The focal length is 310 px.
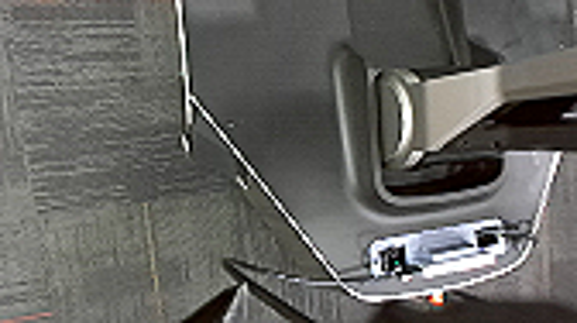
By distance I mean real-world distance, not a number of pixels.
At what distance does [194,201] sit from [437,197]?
0.475 meters

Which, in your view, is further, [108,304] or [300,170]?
[108,304]

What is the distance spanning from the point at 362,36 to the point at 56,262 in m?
0.707

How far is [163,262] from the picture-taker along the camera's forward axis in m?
0.662

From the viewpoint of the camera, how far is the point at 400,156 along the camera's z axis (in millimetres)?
363

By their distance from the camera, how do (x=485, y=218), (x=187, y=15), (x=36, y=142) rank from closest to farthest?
(x=187, y=15) → (x=485, y=218) → (x=36, y=142)

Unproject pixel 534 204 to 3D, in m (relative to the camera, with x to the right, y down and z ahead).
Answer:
(0.398, 0.055, 0.488)

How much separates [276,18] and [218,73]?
0.343 feet

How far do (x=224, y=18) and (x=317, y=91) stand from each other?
14.6 cm

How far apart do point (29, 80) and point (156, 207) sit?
330 millimetres

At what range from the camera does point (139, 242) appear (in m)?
0.646

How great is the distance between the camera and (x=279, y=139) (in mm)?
398

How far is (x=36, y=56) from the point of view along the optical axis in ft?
1.864

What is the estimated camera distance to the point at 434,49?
48.3cm

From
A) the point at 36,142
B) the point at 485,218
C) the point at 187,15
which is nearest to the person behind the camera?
the point at 187,15

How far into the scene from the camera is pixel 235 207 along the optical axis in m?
0.688

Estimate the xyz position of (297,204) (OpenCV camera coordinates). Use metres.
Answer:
(0.016, 0.045, 0.401)

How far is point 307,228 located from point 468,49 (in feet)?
1.208

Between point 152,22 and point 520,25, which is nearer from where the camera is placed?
point 520,25

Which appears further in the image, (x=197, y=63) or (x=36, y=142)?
(x=36, y=142)

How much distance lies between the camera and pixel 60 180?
1.966 feet

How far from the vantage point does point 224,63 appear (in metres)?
0.382

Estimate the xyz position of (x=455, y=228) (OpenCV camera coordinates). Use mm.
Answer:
(250, 86, 450)
